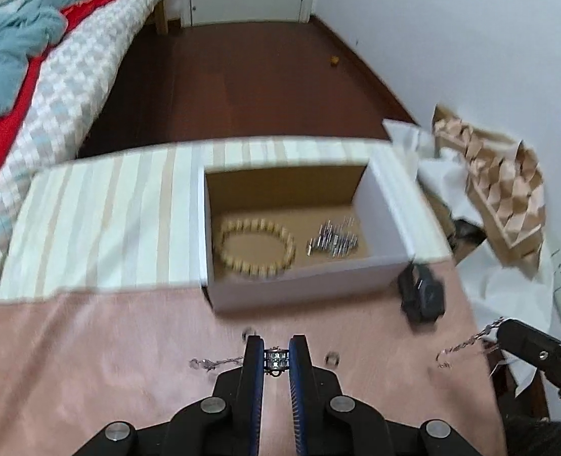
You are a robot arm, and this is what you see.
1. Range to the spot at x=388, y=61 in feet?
4.1
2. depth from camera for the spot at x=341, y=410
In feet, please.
0.2
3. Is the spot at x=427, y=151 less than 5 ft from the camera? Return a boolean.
true
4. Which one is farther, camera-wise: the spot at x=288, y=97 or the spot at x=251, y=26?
spot at x=251, y=26
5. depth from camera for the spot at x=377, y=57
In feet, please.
4.4
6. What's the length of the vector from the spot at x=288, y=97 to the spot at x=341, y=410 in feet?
4.5
